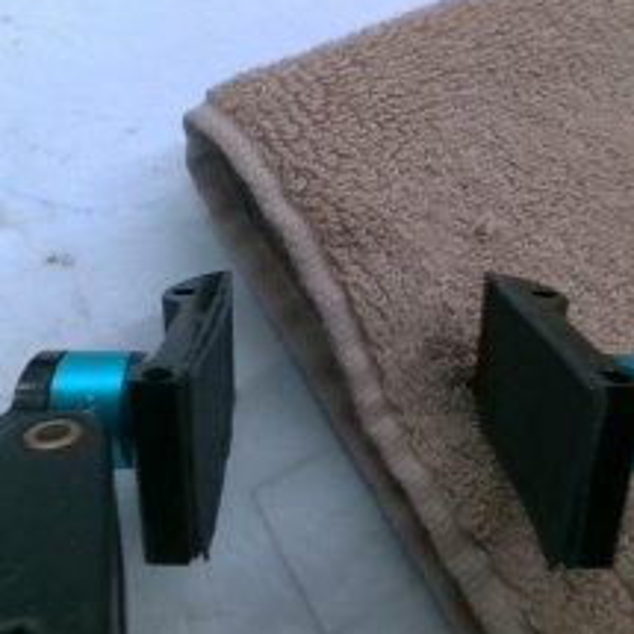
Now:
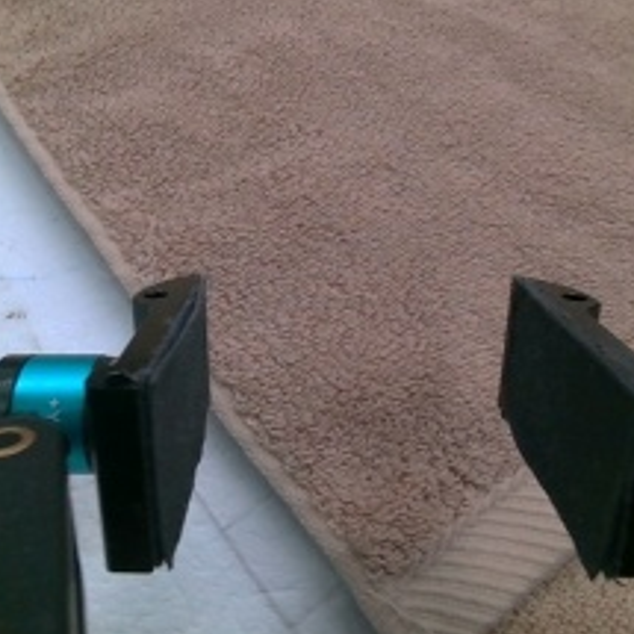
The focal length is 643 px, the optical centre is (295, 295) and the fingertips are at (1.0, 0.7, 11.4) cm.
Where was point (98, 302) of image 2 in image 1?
[173, 256]
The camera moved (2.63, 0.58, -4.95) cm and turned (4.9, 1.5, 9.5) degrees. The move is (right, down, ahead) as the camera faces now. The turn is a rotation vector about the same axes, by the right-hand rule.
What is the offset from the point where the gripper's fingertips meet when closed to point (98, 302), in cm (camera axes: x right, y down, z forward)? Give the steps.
Same point in image 1: (173, 256)
Lens distortion: small
Without the rotation = (173, 256) rotated by (-4.9, -1.5, -9.5) degrees = (155, 333)
Parallax in x = 155 - 98 = 57 px
Pixels from centre = 155 - 295 = -140 px
Depth = (focal length × move right - pixels from centre × move ahead) / parallax = (643 × 2.63 - (-140) × (-4.95)) / 57 = (1691.09 - 693) / 57 = 998.09 / 57 = 17.5 cm
Right of the camera = (x - centre x) × depth / focal length = (98 - 295) × 17.5 / 643 = -5.4 cm
Down from the camera = (y - centre y) × depth / focal length = (302 - 295) × 17.5 / 643 = 0.2 cm
From the fingertips = (right, down, depth) - fingertips = (-5.4, 0.2, 17.5) - (1.0, 0.7, 11.4) = (-6.4, -0.5, 6.1) cm
Between the fingers? no
